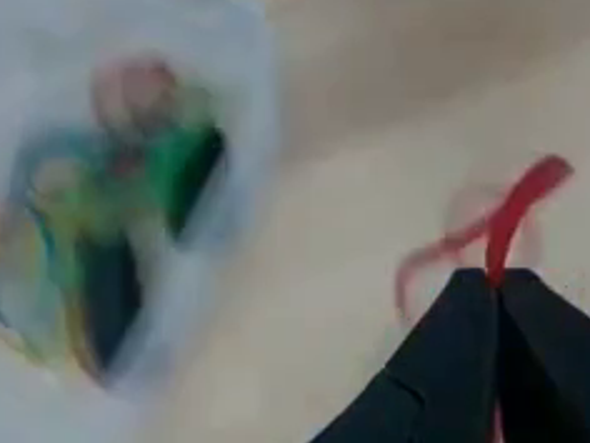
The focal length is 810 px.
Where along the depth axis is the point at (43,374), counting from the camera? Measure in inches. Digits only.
14.7
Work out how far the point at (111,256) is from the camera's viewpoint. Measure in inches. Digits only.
13.9
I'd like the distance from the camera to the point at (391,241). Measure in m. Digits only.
0.356
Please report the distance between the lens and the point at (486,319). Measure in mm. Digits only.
87
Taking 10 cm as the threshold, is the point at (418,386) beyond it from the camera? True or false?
False
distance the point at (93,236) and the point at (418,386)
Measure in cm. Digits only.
31.6
